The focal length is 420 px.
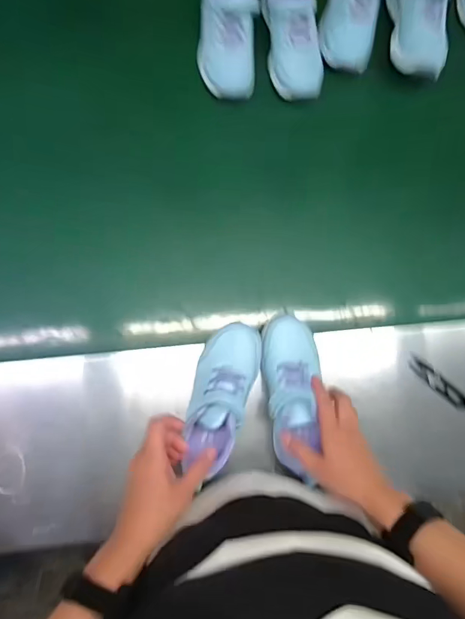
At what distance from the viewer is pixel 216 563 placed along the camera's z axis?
1.150ft

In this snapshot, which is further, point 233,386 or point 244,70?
point 244,70

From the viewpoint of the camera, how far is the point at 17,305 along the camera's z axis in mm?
690

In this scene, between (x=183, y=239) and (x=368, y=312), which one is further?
(x=183, y=239)

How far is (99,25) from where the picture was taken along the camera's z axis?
28.06 inches

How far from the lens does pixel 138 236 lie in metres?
0.84

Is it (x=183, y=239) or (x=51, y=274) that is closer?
(x=51, y=274)

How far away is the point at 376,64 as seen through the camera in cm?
75.6

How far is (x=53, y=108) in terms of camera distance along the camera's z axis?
0.70 metres

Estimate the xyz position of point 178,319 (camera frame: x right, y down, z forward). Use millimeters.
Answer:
(-116, 22, 900)

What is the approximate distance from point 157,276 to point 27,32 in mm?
458

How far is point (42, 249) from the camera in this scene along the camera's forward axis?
71.9 centimetres

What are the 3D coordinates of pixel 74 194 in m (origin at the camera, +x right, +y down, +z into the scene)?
(-0.285, -0.206, 0.751)

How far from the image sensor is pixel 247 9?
61.1cm

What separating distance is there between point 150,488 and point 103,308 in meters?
0.46

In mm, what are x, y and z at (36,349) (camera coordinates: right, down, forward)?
(-280, 58, 599)

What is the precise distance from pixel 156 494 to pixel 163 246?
1.812 feet

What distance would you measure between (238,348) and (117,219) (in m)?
0.42

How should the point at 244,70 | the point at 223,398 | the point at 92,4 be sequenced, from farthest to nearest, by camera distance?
1. the point at 92,4
2. the point at 244,70
3. the point at 223,398

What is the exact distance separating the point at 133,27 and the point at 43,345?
577 mm

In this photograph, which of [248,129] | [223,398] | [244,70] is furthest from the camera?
[248,129]

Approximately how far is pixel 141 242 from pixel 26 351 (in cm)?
33.7

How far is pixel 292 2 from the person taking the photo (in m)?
0.62
